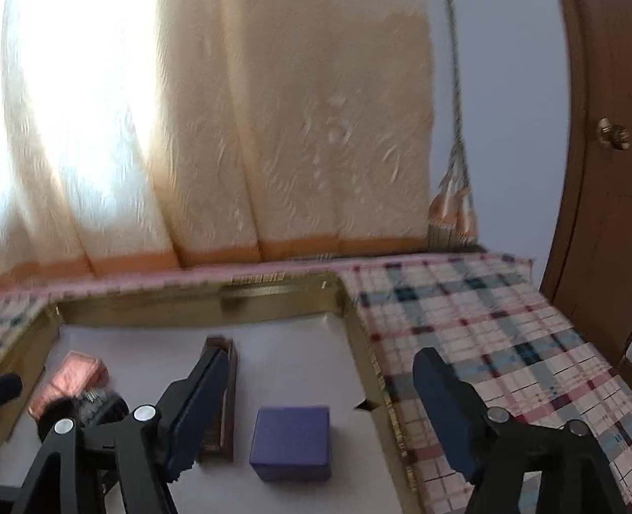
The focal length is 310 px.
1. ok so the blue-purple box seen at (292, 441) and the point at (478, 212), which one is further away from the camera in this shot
The point at (478, 212).
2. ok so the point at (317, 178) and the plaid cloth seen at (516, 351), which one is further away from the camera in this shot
The point at (317, 178).
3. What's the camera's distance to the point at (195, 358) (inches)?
8.6 inches.
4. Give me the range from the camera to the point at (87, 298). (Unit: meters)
0.224 meters.
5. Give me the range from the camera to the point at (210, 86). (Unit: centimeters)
25.7 centimeters.
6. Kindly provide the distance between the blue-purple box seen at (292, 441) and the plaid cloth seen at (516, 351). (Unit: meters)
0.192 meters.
